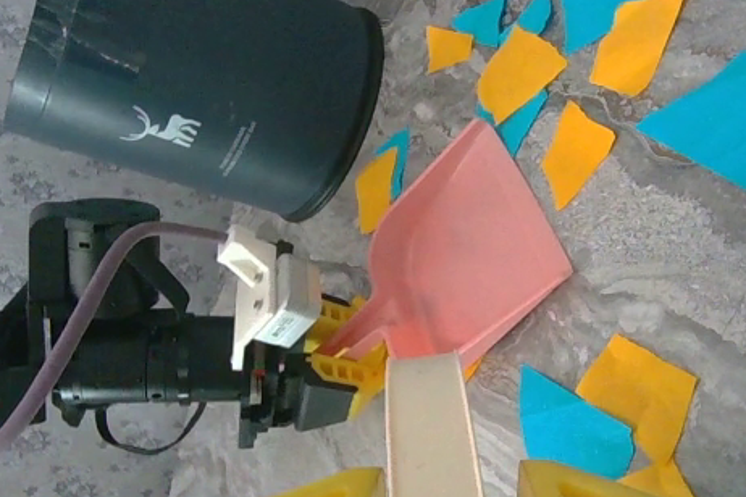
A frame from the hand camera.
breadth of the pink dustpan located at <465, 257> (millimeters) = 152
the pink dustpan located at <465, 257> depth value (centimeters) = 41.2
